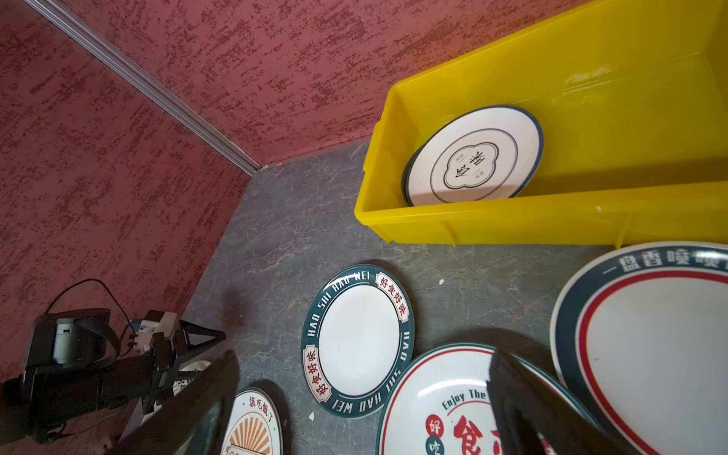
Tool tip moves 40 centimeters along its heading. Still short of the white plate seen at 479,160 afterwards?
no

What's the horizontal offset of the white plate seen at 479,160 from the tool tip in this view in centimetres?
16.1 to the right

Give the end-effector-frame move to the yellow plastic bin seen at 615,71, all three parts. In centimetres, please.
31.5 to the right, then 10.4 up, then 30.0 forward

